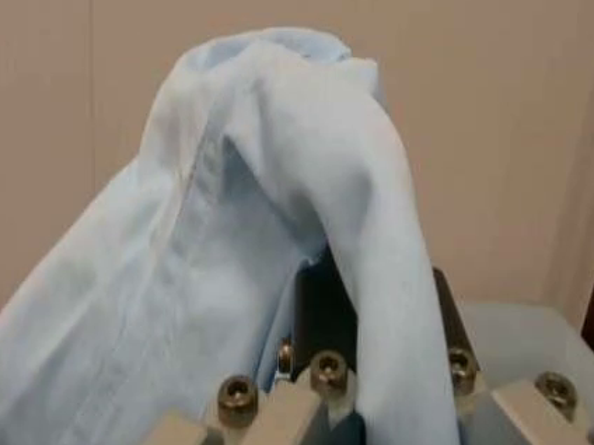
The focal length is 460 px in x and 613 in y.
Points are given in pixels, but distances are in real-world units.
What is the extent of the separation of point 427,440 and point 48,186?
46.7 cm

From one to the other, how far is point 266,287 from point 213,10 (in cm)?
39.0

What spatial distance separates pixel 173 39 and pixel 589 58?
608 millimetres

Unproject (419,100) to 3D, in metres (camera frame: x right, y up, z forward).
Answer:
(0.159, 0.118, 0.591)

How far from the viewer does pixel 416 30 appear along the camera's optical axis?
0.56m

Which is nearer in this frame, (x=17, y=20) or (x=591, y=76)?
(x=17, y=20)

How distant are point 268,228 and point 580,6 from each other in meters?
0.70

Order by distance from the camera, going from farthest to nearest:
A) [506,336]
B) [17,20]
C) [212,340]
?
[506,336]
[17,20]
[212,340]

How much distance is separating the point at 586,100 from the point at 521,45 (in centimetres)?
16.5

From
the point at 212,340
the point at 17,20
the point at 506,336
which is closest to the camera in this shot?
the point at 212,340

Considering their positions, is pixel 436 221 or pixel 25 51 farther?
pixel 436 221

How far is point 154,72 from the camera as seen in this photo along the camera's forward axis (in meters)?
0.47

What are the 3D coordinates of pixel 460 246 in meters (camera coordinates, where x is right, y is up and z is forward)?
(0.248, -0.028, 0.679)

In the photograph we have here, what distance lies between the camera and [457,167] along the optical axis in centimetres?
64.0

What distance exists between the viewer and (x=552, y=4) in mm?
629

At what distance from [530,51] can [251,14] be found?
40.4 centimetres

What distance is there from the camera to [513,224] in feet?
2.33

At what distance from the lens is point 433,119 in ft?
1.99

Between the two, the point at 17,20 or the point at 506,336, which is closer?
the point at 17,20

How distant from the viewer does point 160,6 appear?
0.46m

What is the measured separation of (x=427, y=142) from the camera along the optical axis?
611 millimetres

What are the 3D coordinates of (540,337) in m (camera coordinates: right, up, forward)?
(0.332, -0.118, 0.598)

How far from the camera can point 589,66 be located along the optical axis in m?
0.69
